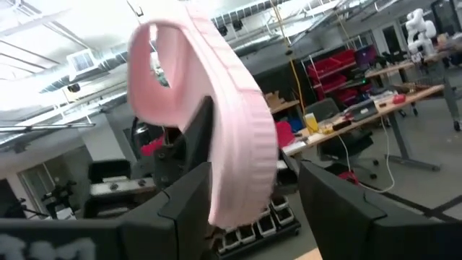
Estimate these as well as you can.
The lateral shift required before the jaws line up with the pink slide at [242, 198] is 0.5 centimeters to the left.
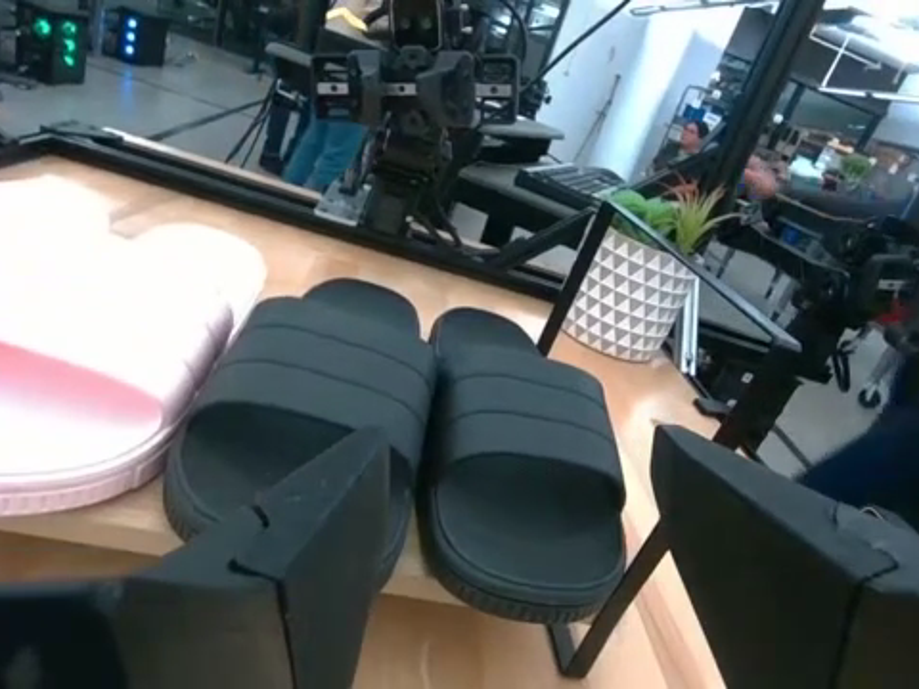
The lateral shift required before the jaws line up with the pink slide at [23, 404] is 18.2 centimeters to the left.
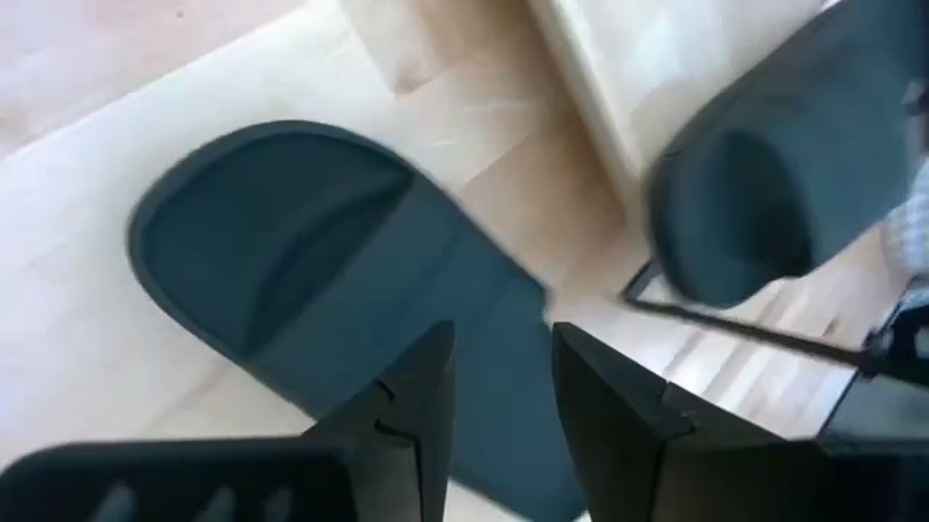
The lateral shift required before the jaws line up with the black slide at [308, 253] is 6.8 centimeters to the left.
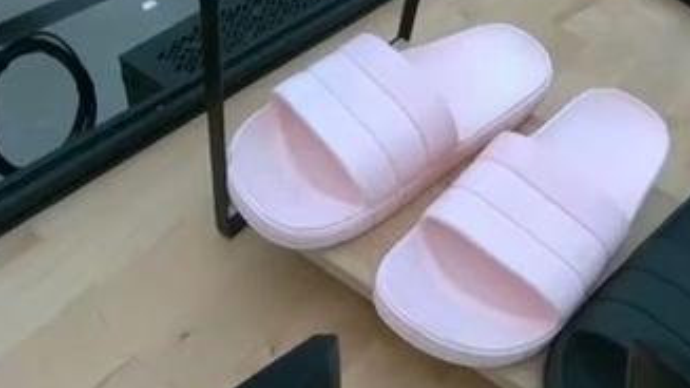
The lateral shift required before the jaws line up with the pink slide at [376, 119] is 4.2 centimeters to the left.
